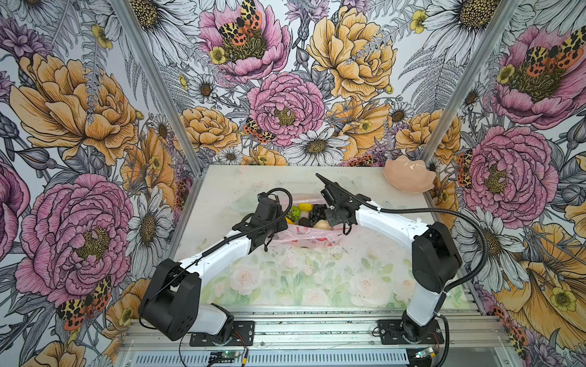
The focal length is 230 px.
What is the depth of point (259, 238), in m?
0.631
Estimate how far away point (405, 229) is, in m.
0.529
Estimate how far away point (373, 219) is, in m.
0.598
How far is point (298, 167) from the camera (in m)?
1.271
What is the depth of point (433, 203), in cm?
116.2
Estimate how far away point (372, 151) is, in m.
1.199
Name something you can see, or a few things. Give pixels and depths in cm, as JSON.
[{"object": "pink petal-shaped bowl", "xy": [410, 175], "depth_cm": 121.0}]
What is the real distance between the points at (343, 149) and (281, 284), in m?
0.711
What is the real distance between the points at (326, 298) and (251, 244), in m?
0.396
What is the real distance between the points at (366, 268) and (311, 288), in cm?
22.7
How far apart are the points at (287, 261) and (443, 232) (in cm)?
59.1
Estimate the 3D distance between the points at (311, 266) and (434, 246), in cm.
47.7
